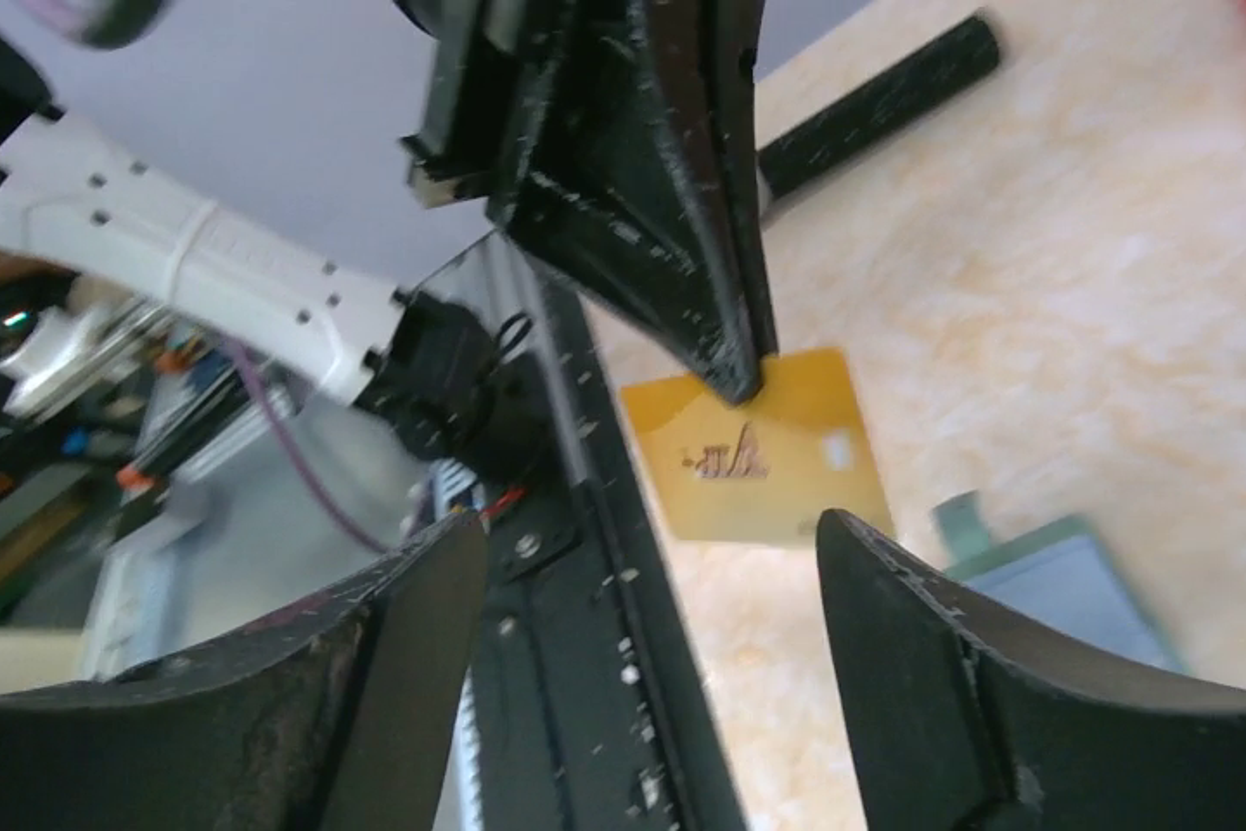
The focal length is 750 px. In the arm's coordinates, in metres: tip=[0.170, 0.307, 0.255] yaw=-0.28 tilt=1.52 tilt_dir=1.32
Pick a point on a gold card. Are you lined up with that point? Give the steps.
Gold card: at (753, 466)
Spot straight below the gripper: (934, 768)
Gap right in the picture ≈ 0.005 m, ignoring height (the point only appears left of the landing spot because of the viewpoint)
Gap up in the picture ≈ 0.040 m
Picture right, in the arm's axes = (cos(yaw), sin(yaw)) = (cos(-0.28), sin(-0.28)) = (0.961, -0.276)
Picture up, in the arm's axes = (-sin(yaw), cos(yaw)) = (0.276, 0.961)
Move = gap right × picture right + gap up × picture up = 0.005 × (0.961, -0.276) + 0.040 × (0.276, 0.961) = (0.016, 0.037) m
Goal = tip + move = (0.170, 0.307) + (0.016, 0.037) = (0.186, 0.344) m
Distance to move = √(0.016² + 0.037²) = 0.040 m
Lined up (within 0.02 m)? 0.040 ≥ 0.02, so no
